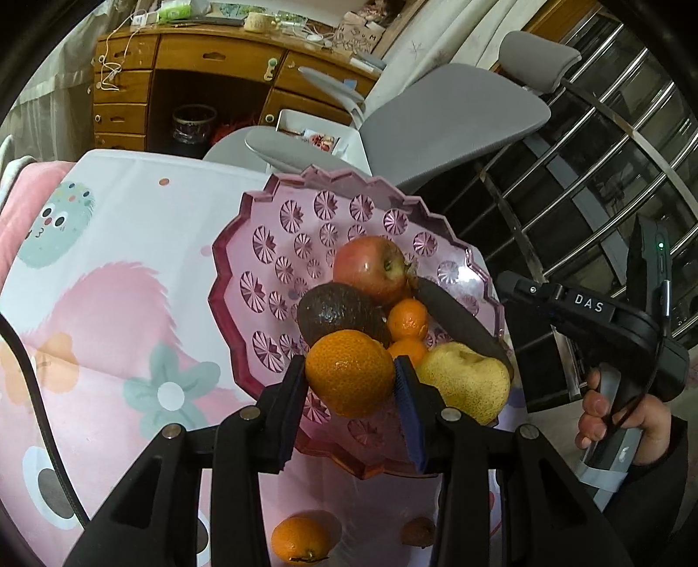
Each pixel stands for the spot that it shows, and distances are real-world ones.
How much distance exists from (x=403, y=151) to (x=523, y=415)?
21.14 inches

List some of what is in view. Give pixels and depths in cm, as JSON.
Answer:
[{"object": "orange", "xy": [349, 380], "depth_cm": 9.6}]

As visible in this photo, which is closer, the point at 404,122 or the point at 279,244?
the point at 279,244

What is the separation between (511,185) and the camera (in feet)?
1.734

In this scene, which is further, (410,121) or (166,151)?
(166,151)

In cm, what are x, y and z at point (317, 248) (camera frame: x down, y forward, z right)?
(-4.5, 24.9, -2.9)

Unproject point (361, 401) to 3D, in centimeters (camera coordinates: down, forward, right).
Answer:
(4.0, 9.7, 0.5)

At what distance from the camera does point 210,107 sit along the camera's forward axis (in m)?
0.966

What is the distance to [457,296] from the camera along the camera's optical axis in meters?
0.282

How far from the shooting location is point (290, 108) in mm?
778

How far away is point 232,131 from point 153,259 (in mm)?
1193

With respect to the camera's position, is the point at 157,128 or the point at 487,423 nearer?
the point at 487,423

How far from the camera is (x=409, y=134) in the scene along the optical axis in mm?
509

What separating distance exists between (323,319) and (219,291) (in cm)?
7.2

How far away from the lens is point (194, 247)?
8.37 inches

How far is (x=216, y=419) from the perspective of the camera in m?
0.159

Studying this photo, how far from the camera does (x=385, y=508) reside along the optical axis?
0.569 ft

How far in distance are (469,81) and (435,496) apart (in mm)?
770
